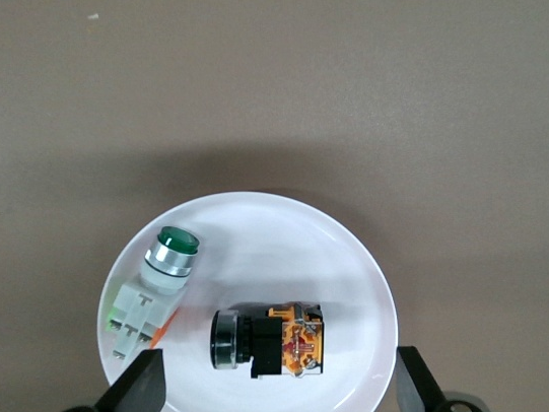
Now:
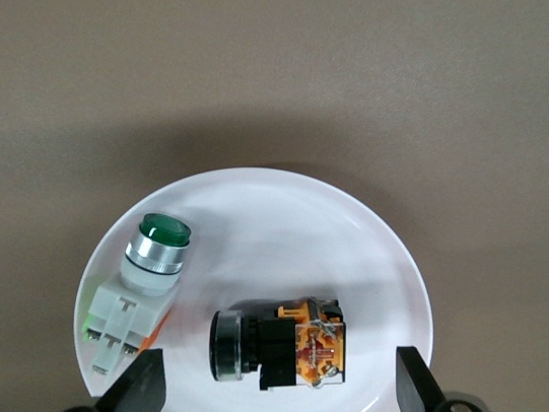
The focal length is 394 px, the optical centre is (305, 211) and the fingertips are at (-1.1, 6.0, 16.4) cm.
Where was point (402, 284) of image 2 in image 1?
[373, 292]
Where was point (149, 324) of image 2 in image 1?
[162, 317]
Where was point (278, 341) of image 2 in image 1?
[267, 336]
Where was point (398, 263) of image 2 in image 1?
[370, 275]
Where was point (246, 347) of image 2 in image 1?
[241, 340]
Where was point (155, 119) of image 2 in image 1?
[174, 149]
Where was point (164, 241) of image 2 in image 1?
[178, 248]
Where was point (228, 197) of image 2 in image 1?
[231, 215]
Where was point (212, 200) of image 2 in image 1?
[218, 217]
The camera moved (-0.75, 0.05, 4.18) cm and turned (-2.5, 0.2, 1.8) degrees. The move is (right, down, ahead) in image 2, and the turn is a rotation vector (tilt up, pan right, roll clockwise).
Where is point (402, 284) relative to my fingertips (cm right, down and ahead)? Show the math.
In image 1: (373, 292)
Lens distortion: small
With the camera's turn undone = (373, 292) rotated by (2.5, -0.2, -1.8) degrees = (373, 272)
Shift in x = 373 - 402 = -29 px
Pixels from centre = 373 - 305 = 68 px
Depth = (focal length · move right - pixels from centre · move ahead) / shift = (394 · (-0.75) - 68 · 4.18) / (-29) = (-295.5 - 284.24) / (-29) = -579.74 / (-29) = 20.0 cm
Right of the camera = (x - centre x) · depth / focal length = (402 - 305) · 20.0 / 394 = 4.9 cm
Down from the camera = (y - centre y) · depth / focal length = (284 - 211) · 20.0 / 394 = 3.7 cm
Offset = (right, down, depth) - fingertips = (4.9, 3.7, 20.0) - (-1.1, 6.0, 16.4) = (6.0, -2.3, 3.6) cm
Between the fingers? no
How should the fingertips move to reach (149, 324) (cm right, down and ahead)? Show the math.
In image 1: (162, 317)
Lens distortion: small
With the camera's turn undone = (162, 317) rotated by (2.5, -0.2, -1.8) degrees = (165, 303)
Shift in y = 303 - 324 = -21 px
Pixels from centre = 303 - 211 = 92 px
Depth = (focal length · move down - pixels from centre · move ahead) / shift = (394 · 0.05 - 92 · 4.18) / (-21) = (19.7 - 384.56) / (-21) = -364.86 / (-21) = 17.4 cm
Right of the camera = (x - centre x) · depth / focal length = (149 - 305) · 17.4 / 394 = -6.9 cm
Down from the camera = (y - centre y) · depth / focal length = (324 - 211) · 17.4 / 394 = 5.0 cm
Offset = (right, down, depth) - fingertips = (-6.9, 5.0, 17.4) - (-1.1, 6.0, 16.4) = (-5.8, -1.0, 1.0) cm
Between the fingers? no
